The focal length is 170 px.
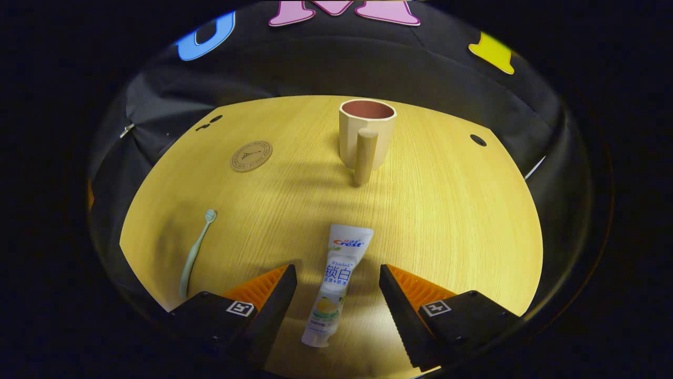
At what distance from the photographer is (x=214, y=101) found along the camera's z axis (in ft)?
1.541

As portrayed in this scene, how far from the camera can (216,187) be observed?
252 millimetres

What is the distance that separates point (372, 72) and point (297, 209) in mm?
433

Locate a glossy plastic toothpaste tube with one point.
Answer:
(336,287)

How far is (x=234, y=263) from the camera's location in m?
0.175

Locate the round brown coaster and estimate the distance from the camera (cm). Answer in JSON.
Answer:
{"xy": [251, 155], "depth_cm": 29.6}

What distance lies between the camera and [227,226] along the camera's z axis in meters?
0.207

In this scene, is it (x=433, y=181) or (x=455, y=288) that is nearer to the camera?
(x=455, y=288)

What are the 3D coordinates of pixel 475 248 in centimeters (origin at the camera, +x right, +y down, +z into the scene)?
(19.5, 8.6, 16.9)

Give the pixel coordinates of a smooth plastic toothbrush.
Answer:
[195, 253]

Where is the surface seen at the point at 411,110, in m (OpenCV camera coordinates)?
(0.213, -0.270, 0.394)

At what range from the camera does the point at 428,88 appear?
336 millimetres

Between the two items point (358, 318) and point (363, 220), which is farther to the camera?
point (363, 220)

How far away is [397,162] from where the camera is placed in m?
0.266

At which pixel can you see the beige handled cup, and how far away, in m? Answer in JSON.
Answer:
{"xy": [365, 138], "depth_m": 0.161}

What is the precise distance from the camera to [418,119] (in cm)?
35.8

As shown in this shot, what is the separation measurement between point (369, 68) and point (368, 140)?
35.6cm

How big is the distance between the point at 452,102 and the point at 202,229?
69.7 centimetres

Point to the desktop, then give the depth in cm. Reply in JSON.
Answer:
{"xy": [431, 210], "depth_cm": 20.9}

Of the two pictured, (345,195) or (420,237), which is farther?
(345,195)

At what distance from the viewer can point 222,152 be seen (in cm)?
31.2

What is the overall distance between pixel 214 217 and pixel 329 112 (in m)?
0.366
